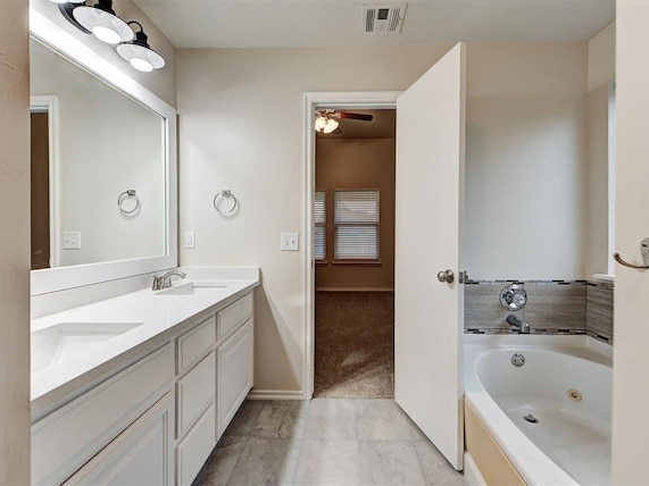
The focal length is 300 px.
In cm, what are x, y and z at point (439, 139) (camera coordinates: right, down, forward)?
(58, -53, 151)

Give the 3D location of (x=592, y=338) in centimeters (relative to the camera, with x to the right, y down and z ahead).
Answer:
(163, 58, 177)

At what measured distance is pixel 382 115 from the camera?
4028mm

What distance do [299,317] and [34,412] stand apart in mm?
1497

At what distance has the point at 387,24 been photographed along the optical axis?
5.74ft

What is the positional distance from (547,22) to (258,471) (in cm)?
286

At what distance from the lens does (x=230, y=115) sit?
2060mm

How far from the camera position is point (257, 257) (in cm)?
207

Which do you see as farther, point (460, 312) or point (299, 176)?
point (299, 176)

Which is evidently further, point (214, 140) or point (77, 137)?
point (214, 140)

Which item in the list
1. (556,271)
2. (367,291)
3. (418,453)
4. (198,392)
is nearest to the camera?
(198,392)

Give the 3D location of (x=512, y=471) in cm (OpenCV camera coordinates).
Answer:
(66, 80, 103)

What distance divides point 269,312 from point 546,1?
2.39 metres

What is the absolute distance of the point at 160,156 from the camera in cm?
197

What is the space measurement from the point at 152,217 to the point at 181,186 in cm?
31

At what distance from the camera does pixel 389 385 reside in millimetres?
2187

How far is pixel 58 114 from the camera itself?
129 centimetres

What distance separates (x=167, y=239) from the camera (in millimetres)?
2013

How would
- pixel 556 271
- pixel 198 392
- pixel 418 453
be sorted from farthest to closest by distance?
pixel 556 271, pixel 418 453, pixel 198 392

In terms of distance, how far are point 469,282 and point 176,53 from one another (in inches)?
96.9

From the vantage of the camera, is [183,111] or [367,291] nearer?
[183,111]

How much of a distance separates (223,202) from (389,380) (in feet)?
5.81

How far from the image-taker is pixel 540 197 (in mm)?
1853
